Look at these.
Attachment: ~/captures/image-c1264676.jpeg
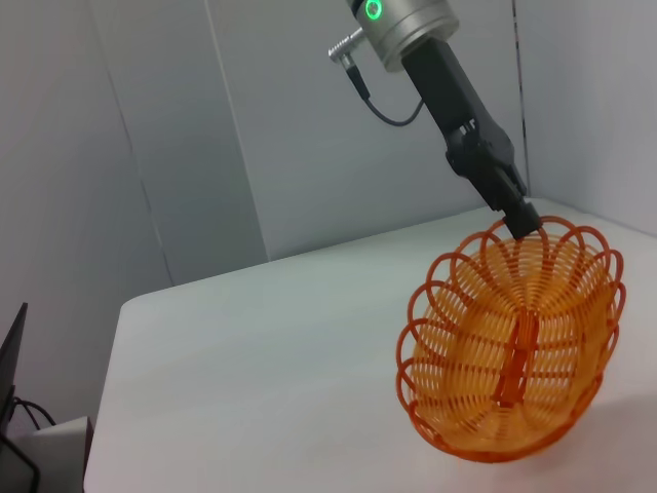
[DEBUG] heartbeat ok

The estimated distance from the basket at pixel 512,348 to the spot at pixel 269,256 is 49.8 cm.
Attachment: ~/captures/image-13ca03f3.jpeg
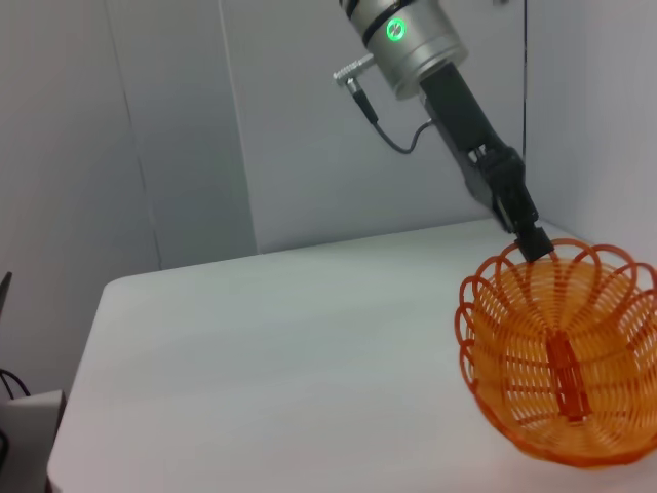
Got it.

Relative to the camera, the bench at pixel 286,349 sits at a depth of 58.5 cm.
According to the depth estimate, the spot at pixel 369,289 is 70.1 cm from the camera.
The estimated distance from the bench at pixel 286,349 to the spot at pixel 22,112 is 76.0 cm.
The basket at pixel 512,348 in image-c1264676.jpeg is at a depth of 41.4 cm.
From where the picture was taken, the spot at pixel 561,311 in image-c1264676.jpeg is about 40.9 cm away.
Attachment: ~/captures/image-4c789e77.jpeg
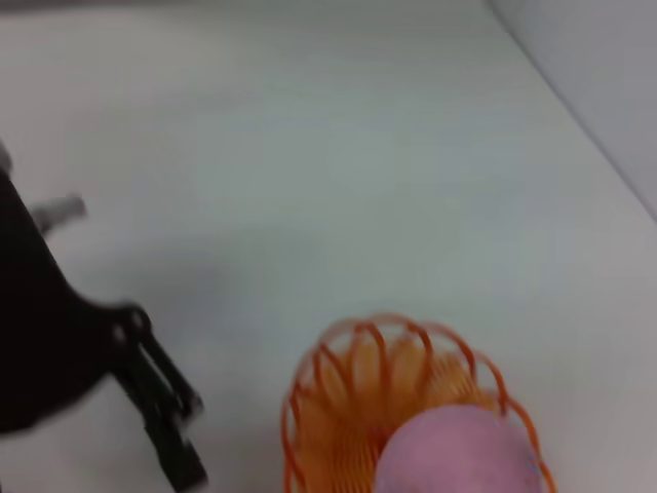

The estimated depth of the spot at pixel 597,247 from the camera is 43.1 cm.
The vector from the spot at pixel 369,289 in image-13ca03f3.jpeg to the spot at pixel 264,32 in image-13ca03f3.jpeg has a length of 33.5 cm.
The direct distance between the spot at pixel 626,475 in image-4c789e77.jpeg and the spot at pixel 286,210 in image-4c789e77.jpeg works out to 26.1 cm.
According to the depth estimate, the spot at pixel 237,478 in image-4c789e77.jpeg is 32.1 cm from the camera.
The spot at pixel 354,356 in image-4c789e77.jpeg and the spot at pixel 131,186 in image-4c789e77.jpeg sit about 20.4 cm from each other.
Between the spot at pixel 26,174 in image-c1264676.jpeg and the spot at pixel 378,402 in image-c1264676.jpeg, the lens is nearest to the spot at pixel 378,402 in image-c1264676.jpeg.
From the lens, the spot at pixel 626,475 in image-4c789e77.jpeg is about 33.4 cm away.
